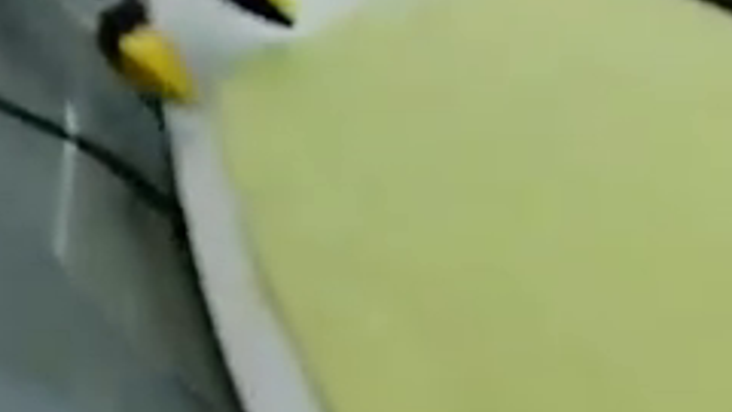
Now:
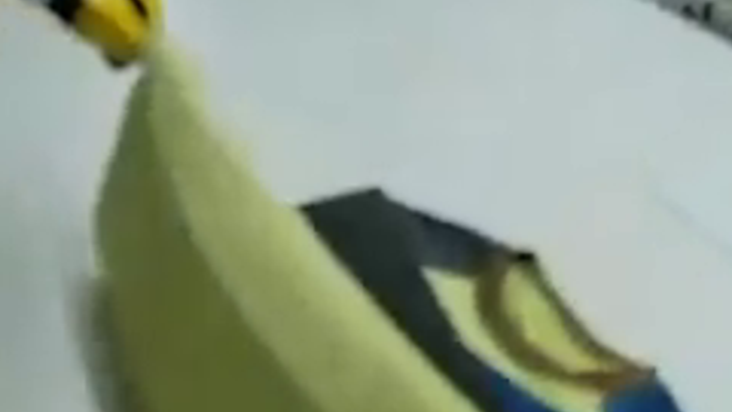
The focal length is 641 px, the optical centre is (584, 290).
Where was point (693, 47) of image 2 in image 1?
out of view
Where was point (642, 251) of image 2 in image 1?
out of view
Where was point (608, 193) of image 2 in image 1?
out of view
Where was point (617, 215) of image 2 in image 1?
out of view
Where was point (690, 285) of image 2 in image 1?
out of view
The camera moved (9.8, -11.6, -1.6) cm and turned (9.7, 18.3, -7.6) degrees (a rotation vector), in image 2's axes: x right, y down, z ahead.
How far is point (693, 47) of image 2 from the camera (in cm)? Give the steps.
In image 1: out of view, so can't triangulate
Estimated depth: about 102.7 cm
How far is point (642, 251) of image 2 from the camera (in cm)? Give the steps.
In image 1: out of view, so can't triangulate
Estimated depth: about 48.9 cm
